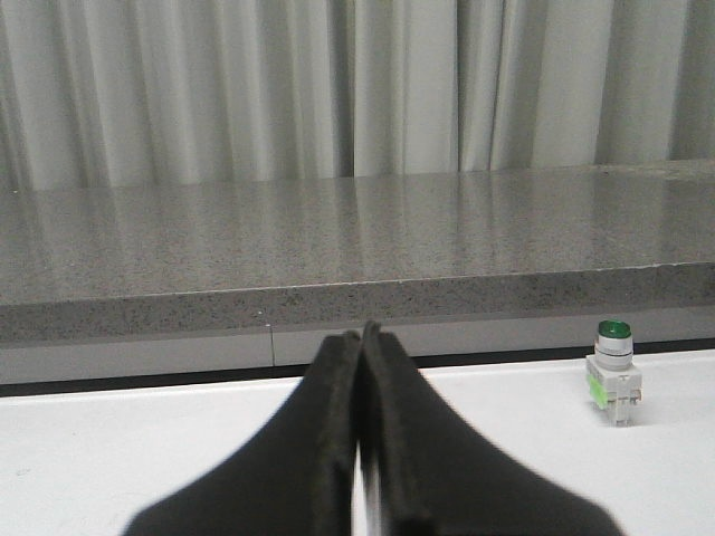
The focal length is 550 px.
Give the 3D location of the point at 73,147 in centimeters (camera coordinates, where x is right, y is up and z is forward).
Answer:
(-57.7, 19.3, 111.7)

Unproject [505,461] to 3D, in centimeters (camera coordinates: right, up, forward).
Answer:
(1.9, -2.8, 7.1)

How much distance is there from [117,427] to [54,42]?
879 mm

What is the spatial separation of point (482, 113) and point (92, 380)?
847 millimetres

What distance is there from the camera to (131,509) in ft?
1.256

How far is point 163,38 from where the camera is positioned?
1.042 metres

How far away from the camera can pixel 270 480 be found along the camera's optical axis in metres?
0.066

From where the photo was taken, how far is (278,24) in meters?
1.060

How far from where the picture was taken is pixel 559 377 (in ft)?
1.716

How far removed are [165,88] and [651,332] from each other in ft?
3.063

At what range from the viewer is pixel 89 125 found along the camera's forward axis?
3.634ft

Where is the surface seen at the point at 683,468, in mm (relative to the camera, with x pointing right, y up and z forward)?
(232, -161, 395)

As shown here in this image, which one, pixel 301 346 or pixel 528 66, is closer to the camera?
pixel 301 346

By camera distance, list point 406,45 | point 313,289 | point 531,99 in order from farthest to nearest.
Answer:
point 531,99 → point 406,45 → point 313,289

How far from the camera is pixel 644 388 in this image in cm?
49.8

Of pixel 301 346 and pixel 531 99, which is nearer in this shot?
pixel 301 346

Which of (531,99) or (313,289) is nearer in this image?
(313,289)

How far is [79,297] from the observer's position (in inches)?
20.31

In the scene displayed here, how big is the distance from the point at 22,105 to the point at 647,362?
1117mm

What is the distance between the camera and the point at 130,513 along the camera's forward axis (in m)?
0.380

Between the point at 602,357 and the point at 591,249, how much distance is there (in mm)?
170

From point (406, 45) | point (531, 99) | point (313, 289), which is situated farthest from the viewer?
point (531, 99)

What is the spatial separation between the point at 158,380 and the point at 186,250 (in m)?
0.168
